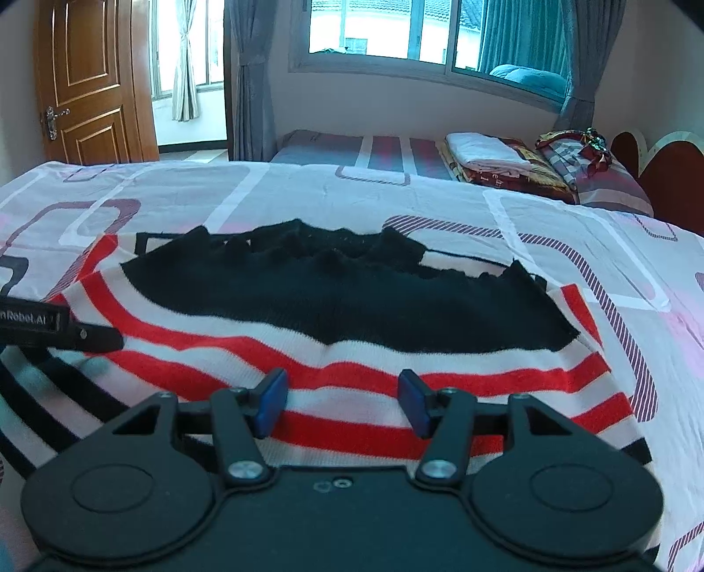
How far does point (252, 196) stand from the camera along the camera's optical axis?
1.241 ft

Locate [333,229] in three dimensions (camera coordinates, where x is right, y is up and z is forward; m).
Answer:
(-0.013, 0.070, 0.324)

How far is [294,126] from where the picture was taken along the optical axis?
166.5cm

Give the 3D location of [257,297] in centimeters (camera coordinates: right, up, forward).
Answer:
(-6.2, 0.1, 22.3)

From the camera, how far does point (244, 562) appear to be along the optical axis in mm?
35

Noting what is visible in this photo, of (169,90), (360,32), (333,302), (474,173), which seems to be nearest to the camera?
(333,302)

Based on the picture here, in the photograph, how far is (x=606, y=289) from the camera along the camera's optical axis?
11.02 inches

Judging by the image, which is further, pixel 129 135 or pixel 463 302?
pixel 129 135

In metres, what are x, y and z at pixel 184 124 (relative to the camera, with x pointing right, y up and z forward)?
(-1.731, 1.880, 2.850)

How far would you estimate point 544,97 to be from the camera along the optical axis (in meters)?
1.401

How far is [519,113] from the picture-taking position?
146.4 cm

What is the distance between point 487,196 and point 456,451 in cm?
43.8

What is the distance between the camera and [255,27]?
1.212m

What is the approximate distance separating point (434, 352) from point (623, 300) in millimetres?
271

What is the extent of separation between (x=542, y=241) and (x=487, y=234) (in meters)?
0.079

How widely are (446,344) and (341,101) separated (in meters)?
1.763

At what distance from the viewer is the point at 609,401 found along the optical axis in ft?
0.496

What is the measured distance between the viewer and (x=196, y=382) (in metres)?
0.140

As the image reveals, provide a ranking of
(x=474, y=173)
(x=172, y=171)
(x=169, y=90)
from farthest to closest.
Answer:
(x=169, y=90), (x=474, y=173), (x=172, y=171)

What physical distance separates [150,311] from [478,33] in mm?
3462

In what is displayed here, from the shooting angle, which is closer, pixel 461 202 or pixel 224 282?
pixel 224 282

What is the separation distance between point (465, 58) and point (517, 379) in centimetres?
328.8

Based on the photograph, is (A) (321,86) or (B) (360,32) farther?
(B) (360,32)
